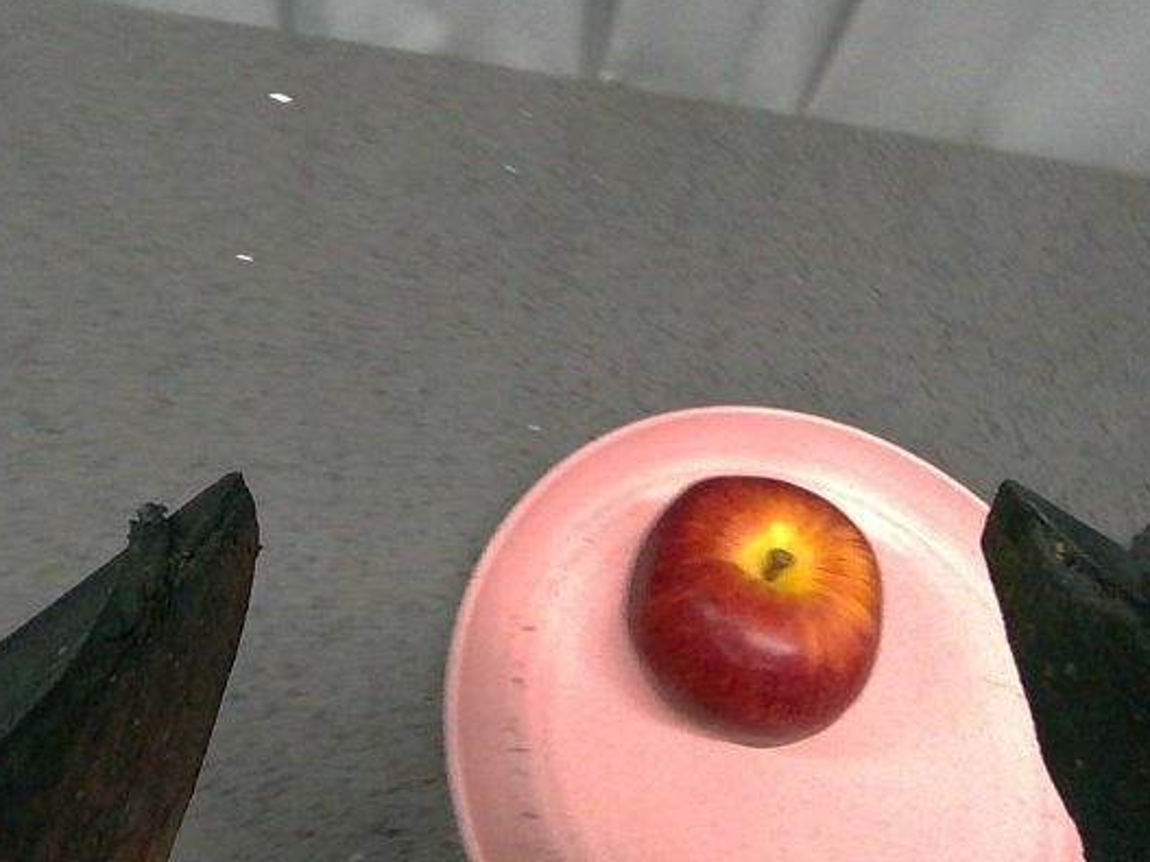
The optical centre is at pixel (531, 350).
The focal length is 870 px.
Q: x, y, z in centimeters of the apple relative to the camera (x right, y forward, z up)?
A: (6.3, 24.5, -7.3)
